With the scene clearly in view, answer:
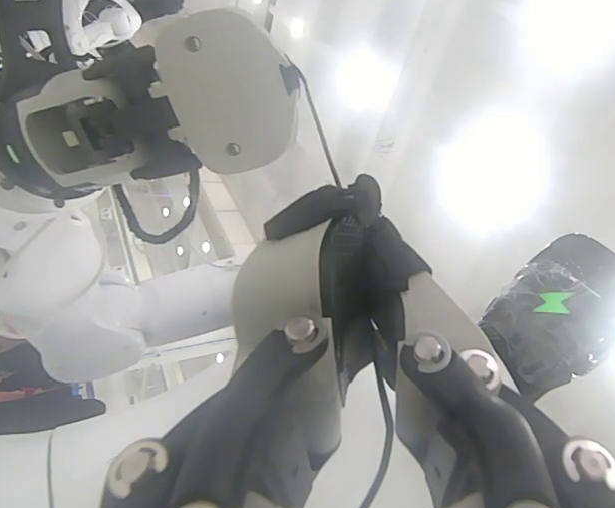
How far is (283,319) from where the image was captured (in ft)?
0.37

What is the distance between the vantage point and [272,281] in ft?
0.38

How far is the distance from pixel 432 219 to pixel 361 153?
3.697 feet

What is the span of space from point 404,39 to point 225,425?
405.4 centimetres

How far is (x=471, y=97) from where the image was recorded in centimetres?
310.5

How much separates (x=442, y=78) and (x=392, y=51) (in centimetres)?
67.5

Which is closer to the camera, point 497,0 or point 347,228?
point 347,228

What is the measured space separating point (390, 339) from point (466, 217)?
11.144ft

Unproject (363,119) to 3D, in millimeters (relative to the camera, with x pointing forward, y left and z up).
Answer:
(4230, -582, 1310)

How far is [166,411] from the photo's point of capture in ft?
1.34

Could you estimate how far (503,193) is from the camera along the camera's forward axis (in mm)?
2867

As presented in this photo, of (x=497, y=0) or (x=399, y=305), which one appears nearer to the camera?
(x=399, y=305)

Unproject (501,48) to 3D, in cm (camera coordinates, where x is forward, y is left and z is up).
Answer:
(280.7, -133.3, 140.2)

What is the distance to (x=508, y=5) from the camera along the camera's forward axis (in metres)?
2.67

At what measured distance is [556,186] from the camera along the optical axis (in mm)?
2681

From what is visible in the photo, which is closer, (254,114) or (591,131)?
(254,114)

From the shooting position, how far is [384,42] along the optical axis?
3904 mm

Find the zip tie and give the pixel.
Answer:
(321,130)
